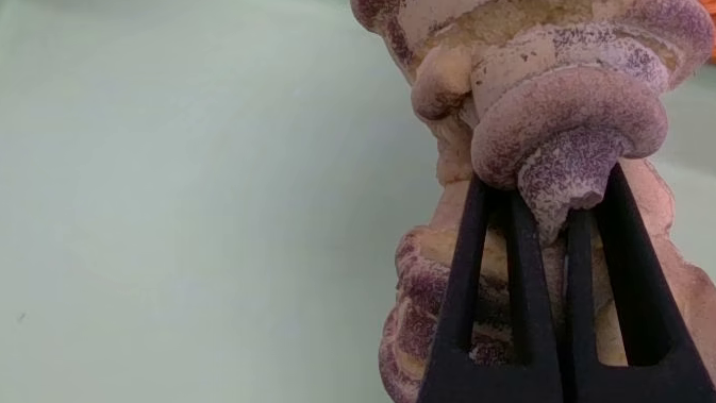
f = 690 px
The camera sees the point at (452, 36) at a depth of 10.5 cm.
The picture puts the point at (249, 382) at a depth of 28.9 cm.
Between the point at (0, 346) and the point at (627, 118), the object deeper in the scene is the point at (0, 346).
The distance from the point at (266, 244) to the point at (265, 51) is 9.2 cm.
The picture puts the point at (266, 244) at a depth of 30.4 cm.
The depth at the point at (265, 51) is 33.0 cm.
